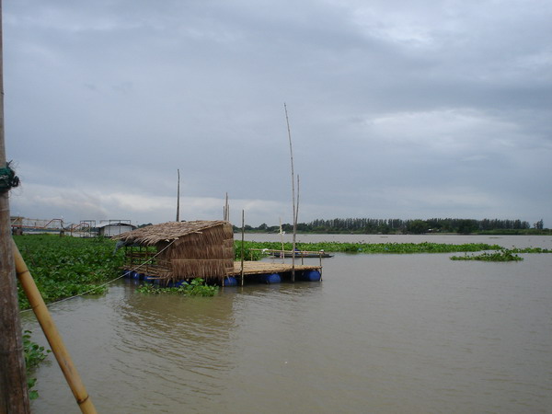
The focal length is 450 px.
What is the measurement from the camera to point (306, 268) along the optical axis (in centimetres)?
2009

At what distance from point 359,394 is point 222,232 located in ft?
33.4

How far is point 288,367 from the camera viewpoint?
8180mm

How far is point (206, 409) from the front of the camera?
6.31m

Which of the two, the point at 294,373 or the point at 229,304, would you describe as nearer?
the point at 294,373

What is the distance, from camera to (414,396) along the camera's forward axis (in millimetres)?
7059

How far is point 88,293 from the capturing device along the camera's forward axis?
1512 cm

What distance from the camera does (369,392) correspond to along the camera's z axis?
7145 mm

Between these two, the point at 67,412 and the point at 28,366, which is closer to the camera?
the point at 67,412

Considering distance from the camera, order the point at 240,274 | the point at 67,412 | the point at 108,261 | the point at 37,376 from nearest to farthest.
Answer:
the point at 67,412, the point at 37,376, the point at 240,274, the point at 108,261

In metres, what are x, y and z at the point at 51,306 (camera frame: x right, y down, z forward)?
(-6.46, 2.88, 12.86)

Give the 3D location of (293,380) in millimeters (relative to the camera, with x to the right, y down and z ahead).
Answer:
(288, 2938, 7551)

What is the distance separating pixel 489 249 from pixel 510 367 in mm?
49008

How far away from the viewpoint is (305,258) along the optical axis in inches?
1420

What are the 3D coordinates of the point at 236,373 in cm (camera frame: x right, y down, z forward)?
(-68, 290, 779)

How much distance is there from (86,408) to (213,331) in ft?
22.8

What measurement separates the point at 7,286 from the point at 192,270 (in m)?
12.9

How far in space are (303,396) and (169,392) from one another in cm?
206

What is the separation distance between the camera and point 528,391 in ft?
24.3

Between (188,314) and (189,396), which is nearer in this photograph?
(189,396)

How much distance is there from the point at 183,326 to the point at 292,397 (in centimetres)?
485

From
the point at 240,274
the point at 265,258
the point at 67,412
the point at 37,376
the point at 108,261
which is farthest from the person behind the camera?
the point at 265,258

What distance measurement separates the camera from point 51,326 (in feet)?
12.0
